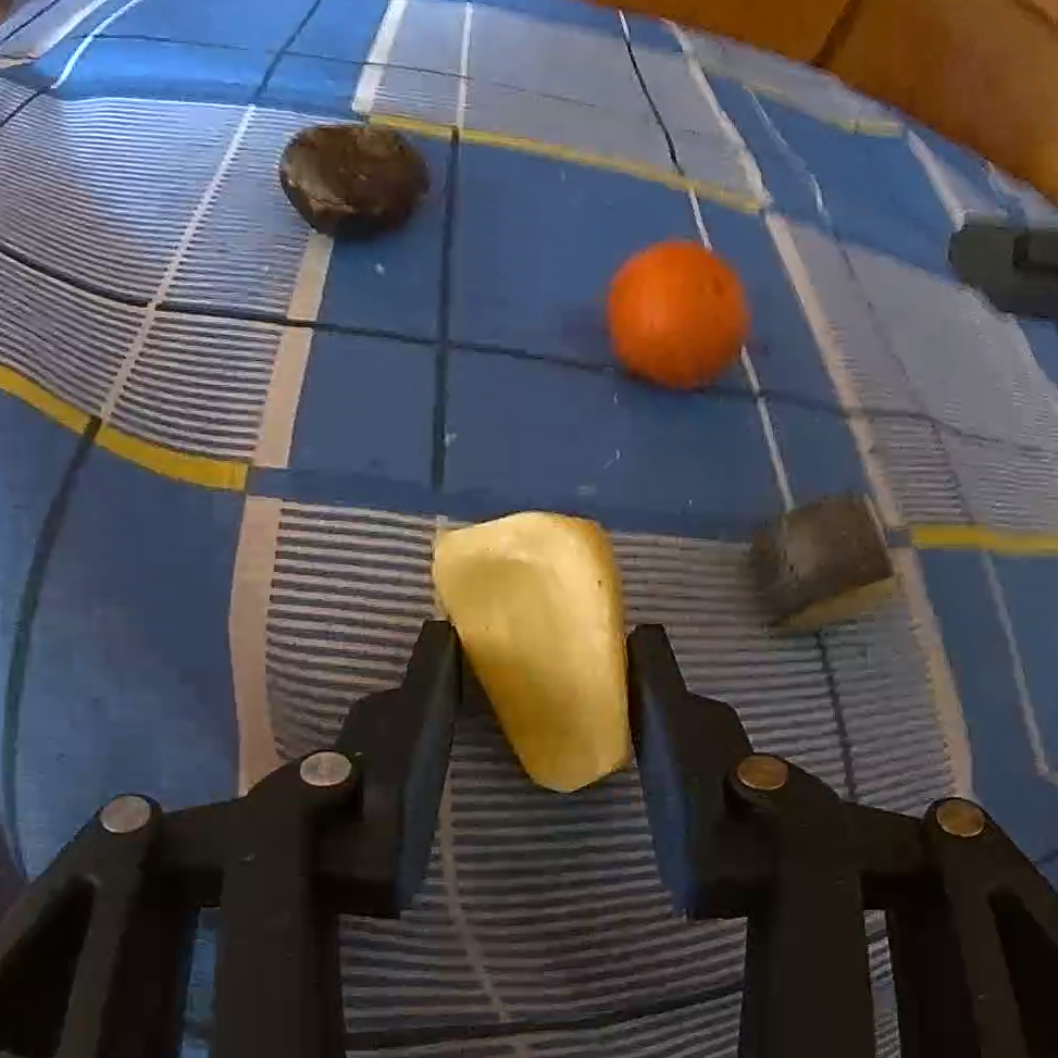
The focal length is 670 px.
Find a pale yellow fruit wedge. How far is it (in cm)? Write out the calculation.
Pixel: (529, 586)
Endpoints: (474, 671), (623, 629)
Span in the image = sqrt((623 - 474)**2 + (671 - 629)**2) = 155 px
True span ~ 2.5 cm
Depth = focal length * true span / span in the image = 670 * 2.5 / 155 = 10.8 cm
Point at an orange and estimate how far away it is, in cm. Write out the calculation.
Pixel: (673, 307)
Endpoints: (624, 263), (726, 366)
Span in the image = sqrt((726 - 624)**2 + (366 - 263)**2) = 145 px
True span ~ 3.8 cm
Depth = focal length * true span / span in the image = 670 * 3.8 / 145 = 17.6 cm
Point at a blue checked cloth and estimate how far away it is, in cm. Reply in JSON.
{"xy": [153, 444], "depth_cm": 12.6}
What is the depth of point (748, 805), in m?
0.07
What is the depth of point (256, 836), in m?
0.06
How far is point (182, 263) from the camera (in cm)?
15.7
